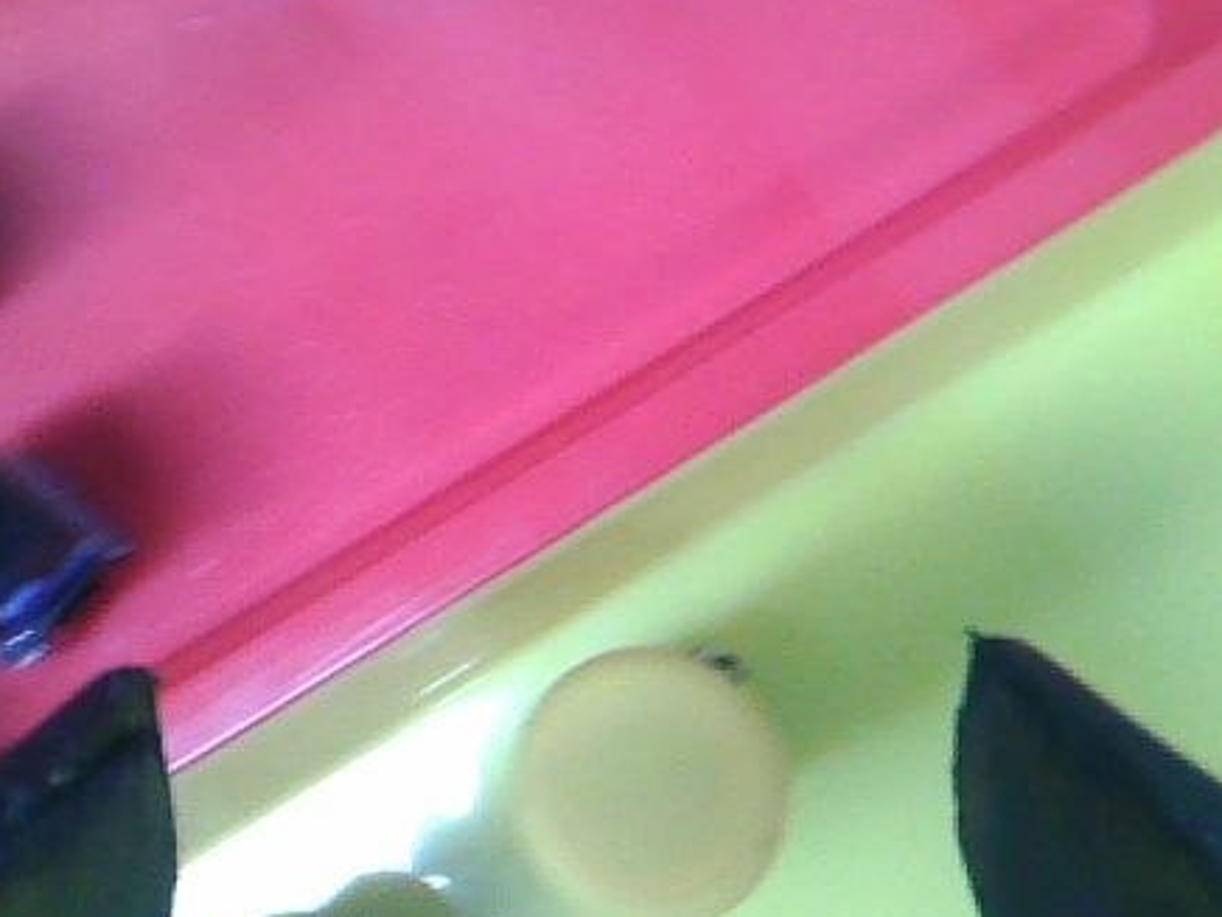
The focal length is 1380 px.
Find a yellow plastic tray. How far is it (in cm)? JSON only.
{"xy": [1158, 458], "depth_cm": 26.1}
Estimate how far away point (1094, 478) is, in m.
0.26
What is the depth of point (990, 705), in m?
0.10
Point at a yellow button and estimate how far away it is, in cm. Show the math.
Position in the image: (654, 758)
Edges: (514, 788), (786, 788)
Apparent size = 786 - 514 = 272 px
Real size ≈ 3.7 cm
Distance from the camera = focal length · real size / apparent size = 1380 · 3.7 / 272 = 18.8 cm
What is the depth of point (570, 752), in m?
0.19
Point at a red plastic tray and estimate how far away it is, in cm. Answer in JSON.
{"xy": [410, 133], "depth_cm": 28.8}
